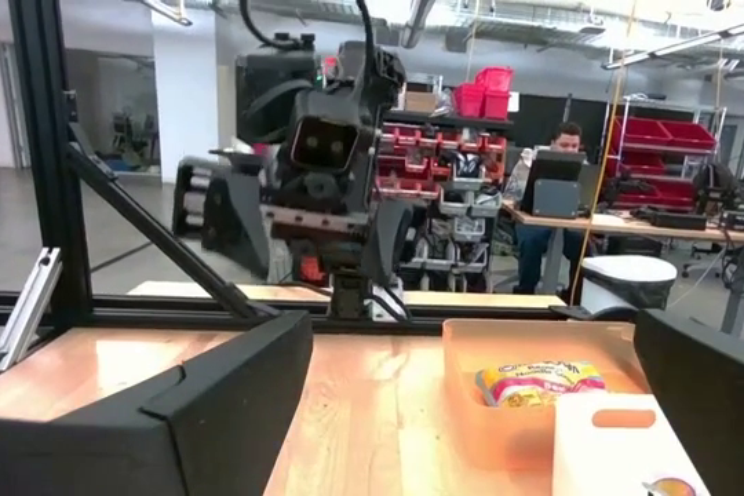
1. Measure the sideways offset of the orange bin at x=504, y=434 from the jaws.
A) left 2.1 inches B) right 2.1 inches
B)
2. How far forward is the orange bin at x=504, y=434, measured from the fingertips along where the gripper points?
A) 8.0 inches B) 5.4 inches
A)
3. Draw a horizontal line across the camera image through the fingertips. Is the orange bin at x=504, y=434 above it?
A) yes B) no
B)
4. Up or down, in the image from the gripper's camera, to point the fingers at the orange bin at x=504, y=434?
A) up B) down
B)
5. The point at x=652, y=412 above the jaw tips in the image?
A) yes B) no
B)
